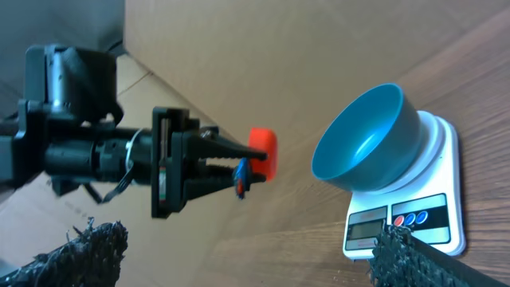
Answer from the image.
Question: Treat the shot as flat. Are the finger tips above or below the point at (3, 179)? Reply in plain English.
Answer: In the shot, the finger tips are below the point at (3, 179).

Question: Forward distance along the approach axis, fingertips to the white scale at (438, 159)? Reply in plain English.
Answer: Along the tool axis, the white scale at (438, 159) sits beyond the tool tip by 20.3 cm.

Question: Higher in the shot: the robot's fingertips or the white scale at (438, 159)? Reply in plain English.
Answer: In the shot, the white scale at (438, 159) appears higher than the robot's fingertips.

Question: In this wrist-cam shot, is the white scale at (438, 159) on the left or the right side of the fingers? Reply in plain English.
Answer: In this image, the white scale at (438, 159) sits on the gripper's right.

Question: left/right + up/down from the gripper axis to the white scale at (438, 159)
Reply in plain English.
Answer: The sideways and vertical offset from the gripper's axis to the white scale at (438, 159) is 22.2 cm to the right and 7.6 cm down.

